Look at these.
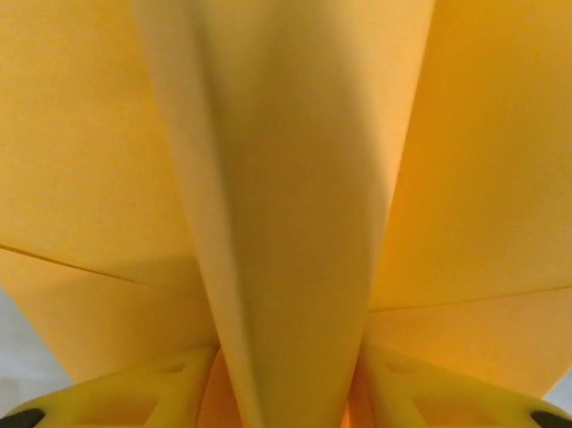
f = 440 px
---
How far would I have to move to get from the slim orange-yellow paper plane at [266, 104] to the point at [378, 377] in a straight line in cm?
Looks like 4.9 cm.
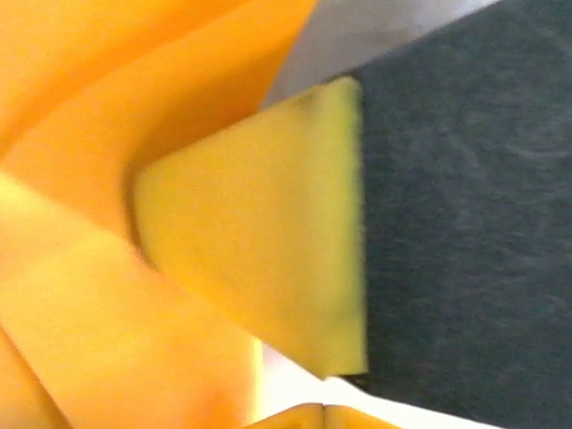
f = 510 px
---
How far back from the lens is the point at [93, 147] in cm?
Maybe 7.5 cm.
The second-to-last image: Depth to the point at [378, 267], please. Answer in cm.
Close to 8.3 cm.
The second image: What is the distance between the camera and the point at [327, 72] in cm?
Close to 10.6 cm.
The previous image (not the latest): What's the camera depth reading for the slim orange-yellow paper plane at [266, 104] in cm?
Around 6.3 cm.
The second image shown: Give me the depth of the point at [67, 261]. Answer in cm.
Estimated at 7.5 cm.
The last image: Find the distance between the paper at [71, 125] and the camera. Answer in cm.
I'd estimate 7.3 cm.
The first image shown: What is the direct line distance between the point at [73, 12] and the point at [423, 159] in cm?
Best guess: 6.5 cm.
